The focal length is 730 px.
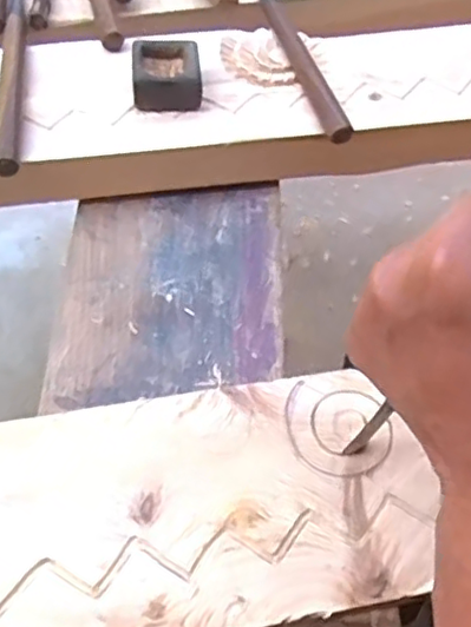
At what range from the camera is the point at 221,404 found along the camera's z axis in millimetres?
394

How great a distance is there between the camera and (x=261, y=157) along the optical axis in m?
0.52

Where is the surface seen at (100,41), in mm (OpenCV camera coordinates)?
(-102, -205, 540)

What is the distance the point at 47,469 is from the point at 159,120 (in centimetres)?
25.9

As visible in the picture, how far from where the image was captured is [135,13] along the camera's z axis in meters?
0.56

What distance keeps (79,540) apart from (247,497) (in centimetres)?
8.3

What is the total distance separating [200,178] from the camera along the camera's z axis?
532mm

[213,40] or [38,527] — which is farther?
[213,40]

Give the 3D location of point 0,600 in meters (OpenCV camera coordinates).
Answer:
(-0.106, 0.129, 0.340)

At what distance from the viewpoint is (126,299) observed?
0.49m

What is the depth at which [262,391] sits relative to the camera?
1.310ft

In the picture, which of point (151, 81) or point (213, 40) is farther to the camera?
point (213, 40)

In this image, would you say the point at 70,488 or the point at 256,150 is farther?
the point at 256,150

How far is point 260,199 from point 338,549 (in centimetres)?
27.4

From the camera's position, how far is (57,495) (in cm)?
36.1

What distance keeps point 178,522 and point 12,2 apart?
16.73 inches

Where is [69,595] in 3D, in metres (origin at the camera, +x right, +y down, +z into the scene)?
(-0.076, 0.128, 0.343)

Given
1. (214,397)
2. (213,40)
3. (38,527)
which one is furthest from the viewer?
(213,40)

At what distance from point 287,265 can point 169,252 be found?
69.3 centimetres

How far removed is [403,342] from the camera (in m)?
0.24

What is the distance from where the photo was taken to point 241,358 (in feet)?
1.55

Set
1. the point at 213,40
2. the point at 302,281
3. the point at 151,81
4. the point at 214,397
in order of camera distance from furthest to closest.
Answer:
the point at 302,281 > the point at 213,40 > the point at 151,81 > the point at 214,397

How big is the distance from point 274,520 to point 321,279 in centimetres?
85.5
